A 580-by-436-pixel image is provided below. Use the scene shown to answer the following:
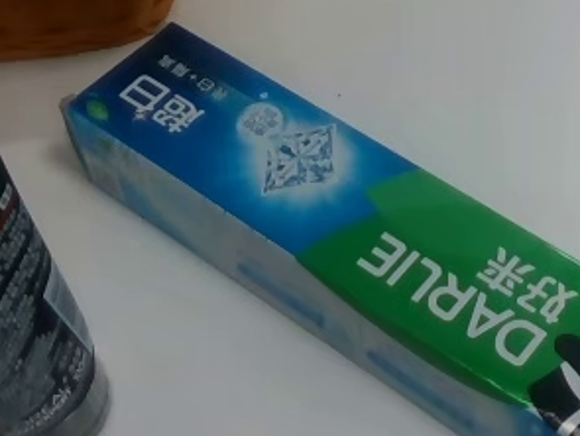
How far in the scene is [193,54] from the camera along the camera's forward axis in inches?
17.66

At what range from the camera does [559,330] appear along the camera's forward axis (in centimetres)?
36.6

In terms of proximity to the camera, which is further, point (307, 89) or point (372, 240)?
point (307, 89)

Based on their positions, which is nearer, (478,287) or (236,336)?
(478,287)

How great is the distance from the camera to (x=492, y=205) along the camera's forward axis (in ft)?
1.475

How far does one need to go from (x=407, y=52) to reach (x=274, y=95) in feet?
0.292

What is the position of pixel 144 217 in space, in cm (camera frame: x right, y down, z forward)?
(-5.4, 0.0, 45.8)

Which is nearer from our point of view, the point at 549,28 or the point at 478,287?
the point at 478,287

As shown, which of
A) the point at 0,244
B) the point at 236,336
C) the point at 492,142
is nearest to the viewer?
the point at 0,244

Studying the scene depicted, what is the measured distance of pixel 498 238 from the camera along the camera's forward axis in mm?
389

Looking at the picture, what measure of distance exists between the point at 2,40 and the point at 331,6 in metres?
0.136

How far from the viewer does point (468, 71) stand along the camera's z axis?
490 mm

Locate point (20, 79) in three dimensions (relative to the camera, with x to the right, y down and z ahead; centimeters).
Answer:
(-11.0, -5.7, 50.5)

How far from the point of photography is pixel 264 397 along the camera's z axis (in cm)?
41.2

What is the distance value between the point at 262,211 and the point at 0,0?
0.144 meters

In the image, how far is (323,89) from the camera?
19.30 inches

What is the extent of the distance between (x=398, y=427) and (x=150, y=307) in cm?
10.0

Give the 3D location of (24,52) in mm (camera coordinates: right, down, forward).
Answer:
(-108, -69, 505)

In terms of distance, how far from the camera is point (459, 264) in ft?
1.259

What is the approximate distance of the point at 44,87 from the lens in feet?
1.645

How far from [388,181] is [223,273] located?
0.075 m

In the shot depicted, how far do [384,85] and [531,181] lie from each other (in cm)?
7.6

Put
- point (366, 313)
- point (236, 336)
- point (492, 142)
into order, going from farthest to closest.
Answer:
point (492, 142) > point (236, 336) > point (366, 313)
